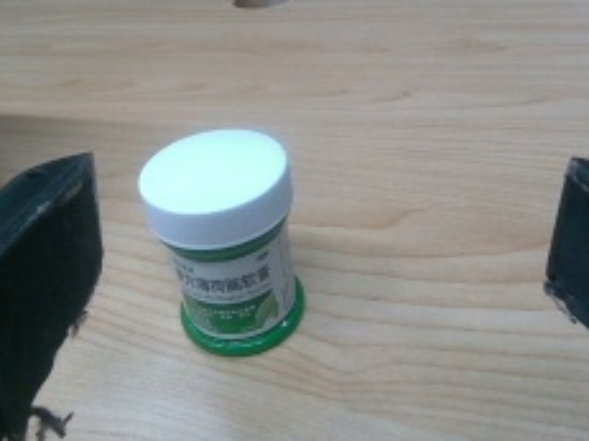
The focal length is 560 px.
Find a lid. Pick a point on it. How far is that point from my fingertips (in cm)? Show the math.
Where the fingertips would meet: at (313, 192), depth ~ 11.2 cm
Lid: at (215, 187), depth ~ 14.2 cm
Ahead = object depth - fingertip depth = 14.2 - 11.2 = 3.0 cm
Right of the fingertips ~ -2.3 cm
Down from the fingertips ~ 0.0 cm
Distance = sqrt(ahead**2 + right**2 + down**2) = sqrt(3.0**2 + (-2.3)**2 + 0.0**2) = 3.8 cm
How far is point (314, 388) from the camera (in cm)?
15.0
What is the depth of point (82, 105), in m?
0.327
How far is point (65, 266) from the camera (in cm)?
8.2
